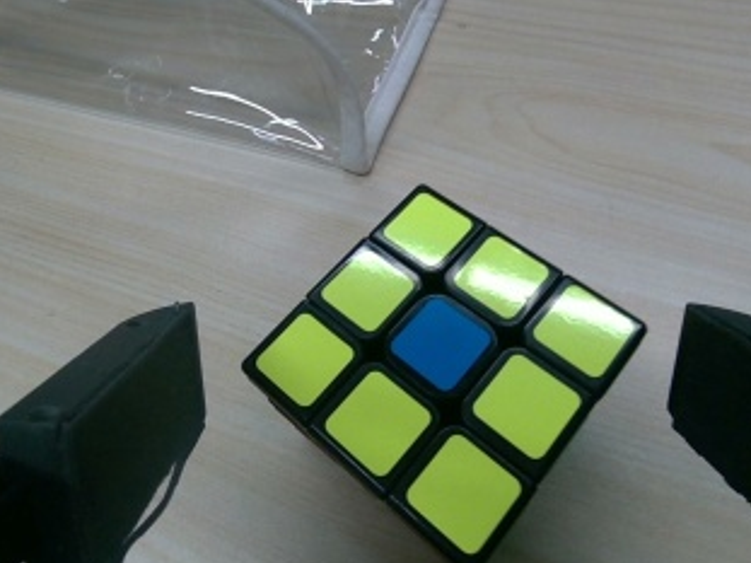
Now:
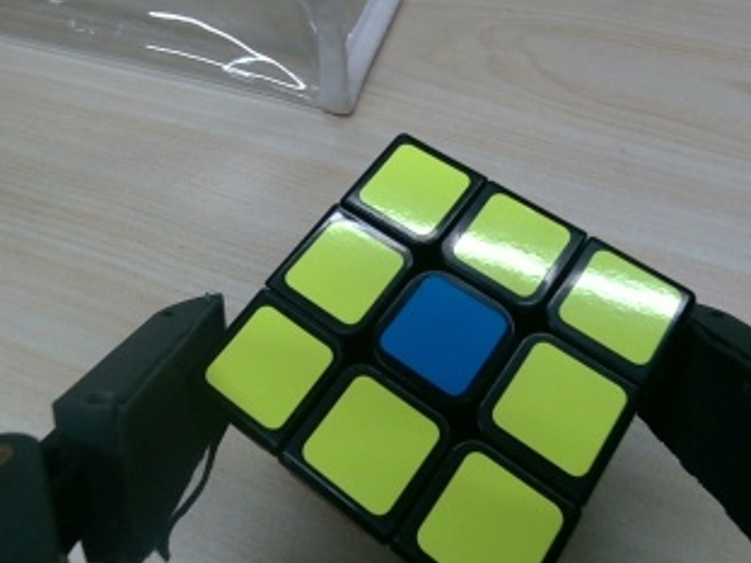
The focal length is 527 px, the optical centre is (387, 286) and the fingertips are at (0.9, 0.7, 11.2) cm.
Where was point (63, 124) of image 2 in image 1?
[118, 181]
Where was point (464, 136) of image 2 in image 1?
[468, 193]
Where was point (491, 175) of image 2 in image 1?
[489, 221]
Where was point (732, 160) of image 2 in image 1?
[710, 215]
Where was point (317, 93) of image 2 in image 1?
[339, 154]
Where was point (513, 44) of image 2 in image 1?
[514, 110]
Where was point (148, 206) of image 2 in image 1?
[190, 254]
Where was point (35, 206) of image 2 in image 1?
[94, 254]
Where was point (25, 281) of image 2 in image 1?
[85, 319]
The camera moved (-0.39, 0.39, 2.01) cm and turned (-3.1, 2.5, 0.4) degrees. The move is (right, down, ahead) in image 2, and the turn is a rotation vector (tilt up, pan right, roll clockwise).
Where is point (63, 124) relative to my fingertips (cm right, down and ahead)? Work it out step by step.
Same point in image 1: (118, 181)
Lens distortion: small
With the camera's turn undone = (118, 181) rotated by (3.1, -2.5, -0.4) degrees = (84, 150)
Parallax in y = 150 − 124 = 26 px
Pixels from centre = 150 − 286 = -136 px
Depth = (focal length × move down − pixels from centre × move ahead) ÷ parallax = (527 × 0.39 − (-136) × 2.01) ÷ 26 = (205.53 − (-273.36)) ÷ 26 = 478.89 ÷ 26 = 18.4 cm
Right of the camera = (x − centre x) × depth ÷ focal length = (63 − 387) × 18.4 ÷ 527 = -11.3 cm
Down from the camera = (y − centre y) × depth ÷ focal length = (124 − 286) × 18.4 ÷ 527 = -5.7 cm
From the fingertips = (right, down, depth) − fingertips = (-11.3, -5.7, 18.4) − (0.9, 0.7, 11.2) = (-12.2, -6.4, 7.2) cm
Would the fingertips close on that exact spot? no
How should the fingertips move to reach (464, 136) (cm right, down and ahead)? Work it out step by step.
Same point in image 1: (468, 193)
Lens distortion: small
With the camera's turn undone = (468, 193) rotated by (3.1, -2.5, -0.4) degrees = (445, 163)
Parallax in y = 163 − 136 = 27 px
Pixels from centre = 163 − 286 = -123 px
Depth = (focal length × move down − pixels from centre × move ahead) ÷ parallax = (527 × 0.39 − (-123) × 2.01) ÷ 27 = (205.53 − (-247.23)) ÷ 27 = 452.76 ÷ 27 = 16.8 cm
Right of the camera = (x − centre x) × depth ÷ focal length = (464 − 387) × 16.8 ÷ 527 = 2.5 cm
Down from the camera = (y − centre y) × depth ÷ focal length = (136 − 286) × 16.8 ÷ 527 = -4.8 cm
From the fingertips = (right, down, depth) − fingertips = (2.5, -4.8, 16.8) − (0.9, 0.7, 11.2) = (1.6, -5.5, 5.6) cm
Would the fingertips close on that exact spot? no
